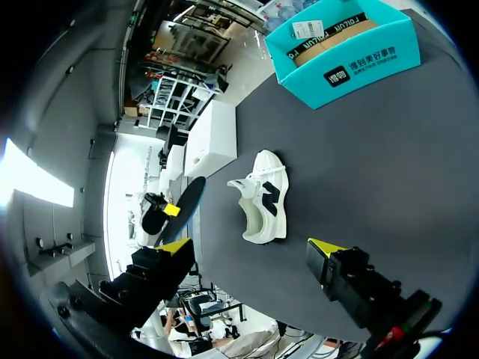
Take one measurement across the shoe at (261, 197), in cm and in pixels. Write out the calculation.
Physical size ≈ 14.7 cm
Edges: (238, 204), (287, 190)
Size in the image = √((287 − 238)² + (204 − 190)²) = 51 px
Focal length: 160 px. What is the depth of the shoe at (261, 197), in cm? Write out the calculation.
Depth = focal length × physical size / size in the image = 160 × 14.7 / 51 = 46.1 cm
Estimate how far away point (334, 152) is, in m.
0.35
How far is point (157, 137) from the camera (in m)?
4.04
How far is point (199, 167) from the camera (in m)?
0.78
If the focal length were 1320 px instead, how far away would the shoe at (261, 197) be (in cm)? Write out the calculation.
Depth = focal length × physical size / size in the image = 1320 × 14.7 / 51 = 380.5 cm
